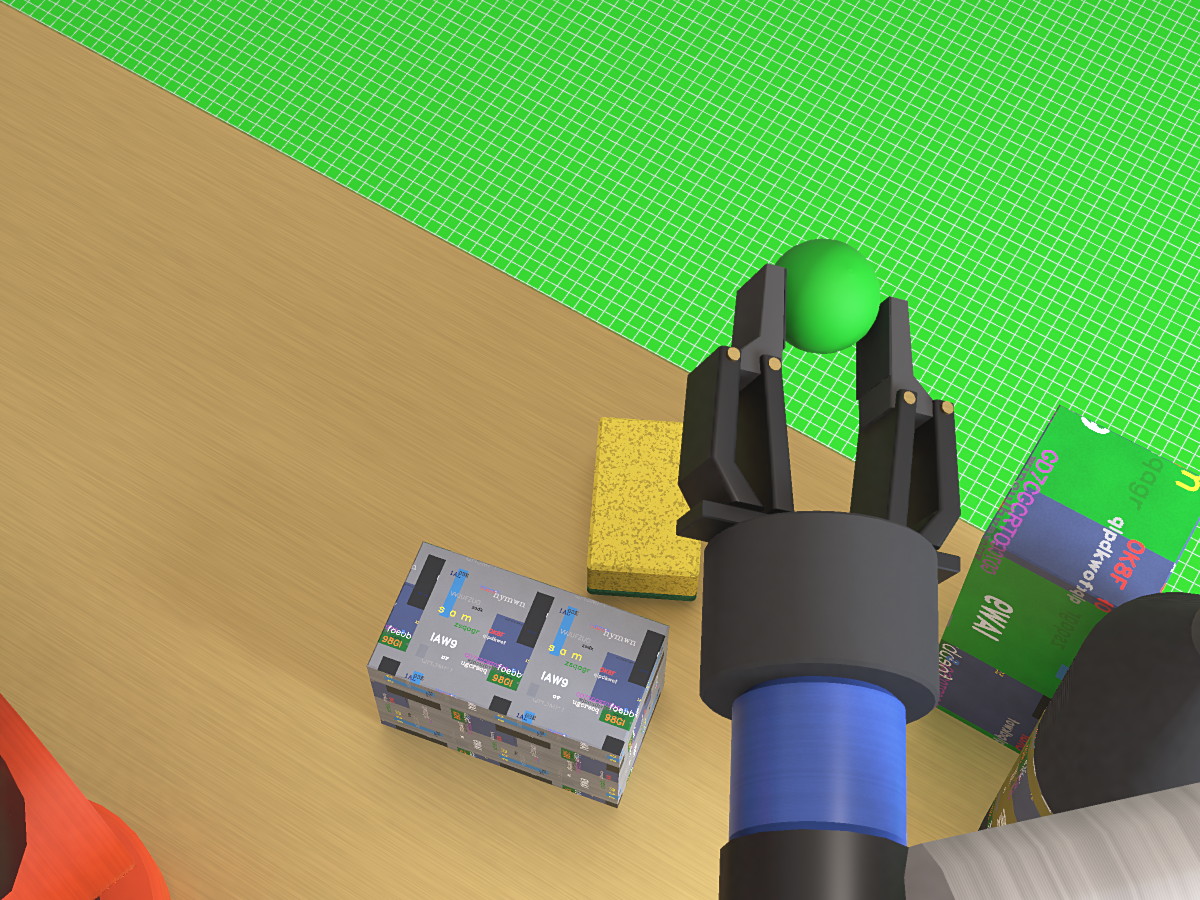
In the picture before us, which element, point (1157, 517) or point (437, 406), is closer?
point (1157, 517)

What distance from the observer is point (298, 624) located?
105.5 centimetres

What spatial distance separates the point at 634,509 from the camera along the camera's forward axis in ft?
3.437

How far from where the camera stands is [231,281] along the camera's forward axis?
114.7 centimetres

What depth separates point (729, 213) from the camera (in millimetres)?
1909

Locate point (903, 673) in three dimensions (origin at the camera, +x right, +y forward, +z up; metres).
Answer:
(0.092, 0.634, -0.068)

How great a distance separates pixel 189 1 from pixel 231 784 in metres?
1.187

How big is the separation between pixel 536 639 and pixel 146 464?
0.849 feet

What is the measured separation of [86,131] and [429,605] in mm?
399

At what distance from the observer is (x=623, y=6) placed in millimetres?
2018

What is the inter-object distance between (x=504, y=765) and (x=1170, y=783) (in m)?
0.359

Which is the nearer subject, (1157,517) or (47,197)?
(1157,517)

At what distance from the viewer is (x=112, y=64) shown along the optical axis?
121.5 centimetres

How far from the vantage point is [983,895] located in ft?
1.695

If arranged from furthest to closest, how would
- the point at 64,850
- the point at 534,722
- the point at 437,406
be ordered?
the point at 437,406, the point at 534,722, the point at 64,850

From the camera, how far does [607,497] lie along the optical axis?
3.447 ft

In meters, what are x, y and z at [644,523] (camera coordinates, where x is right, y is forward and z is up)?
(0.022, 1.044, -0.037)
